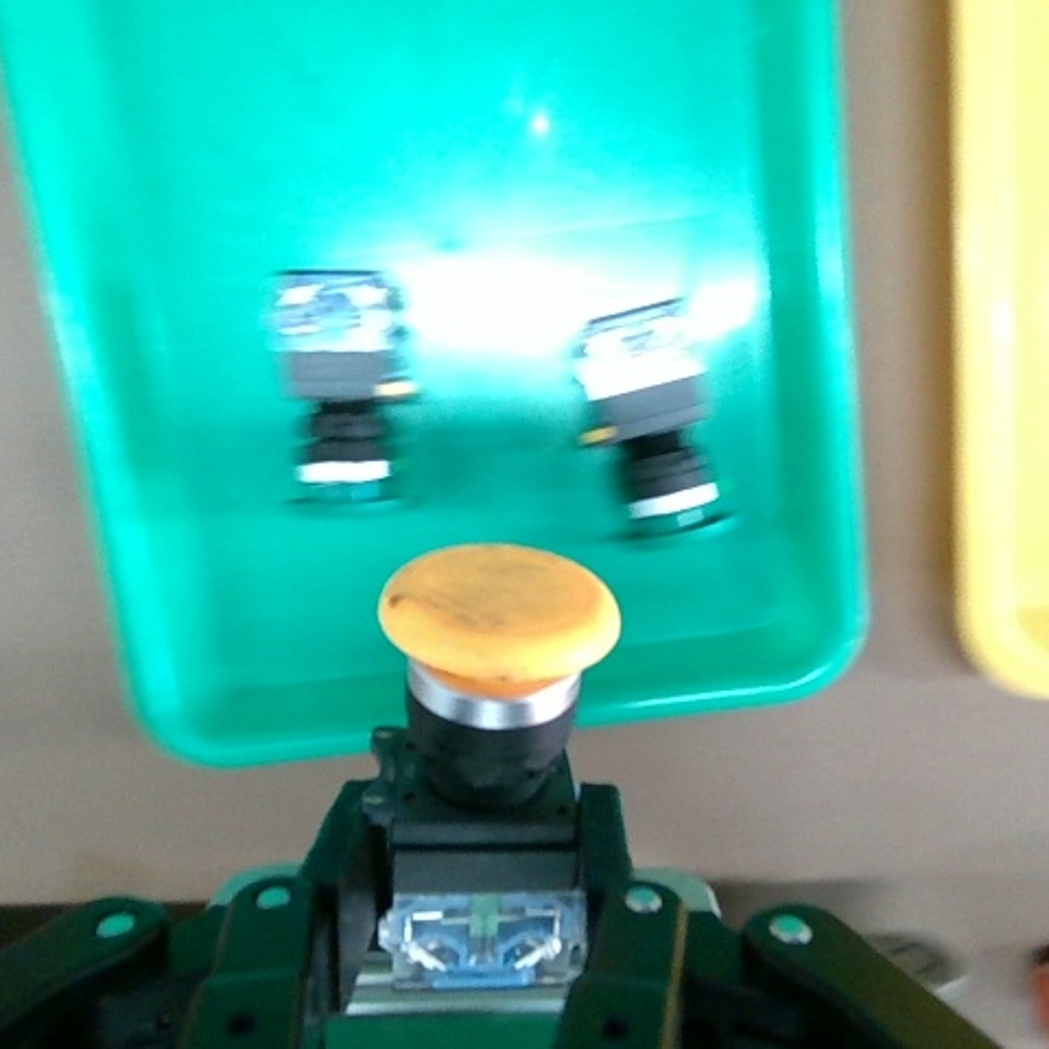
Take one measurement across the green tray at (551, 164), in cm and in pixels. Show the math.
Real span ≈ 25.2 cm
Edge pixels: (66, 385), (848, 344)
Span in the image = √((848 − 66)² + (385 − 344)²) = 783 px
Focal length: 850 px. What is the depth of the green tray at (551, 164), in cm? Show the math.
Distance = focal length × real span ÷ span in the image = 850 × 25.2 ÷ 783 = 27.4 cm
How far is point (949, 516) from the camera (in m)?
0.31
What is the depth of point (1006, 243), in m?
0.29
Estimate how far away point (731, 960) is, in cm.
11.0
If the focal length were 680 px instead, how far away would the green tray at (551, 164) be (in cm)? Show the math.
Distance = focal length × real span ÷ span in the image = 680 × 25.2 ÷ 783 = 21.9 cm
